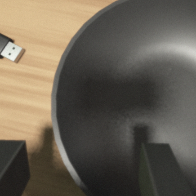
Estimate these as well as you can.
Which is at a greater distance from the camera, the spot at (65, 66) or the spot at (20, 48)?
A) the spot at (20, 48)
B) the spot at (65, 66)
A)
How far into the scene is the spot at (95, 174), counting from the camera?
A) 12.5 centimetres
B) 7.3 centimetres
A)
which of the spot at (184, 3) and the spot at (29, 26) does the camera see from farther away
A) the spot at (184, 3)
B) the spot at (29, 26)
B)
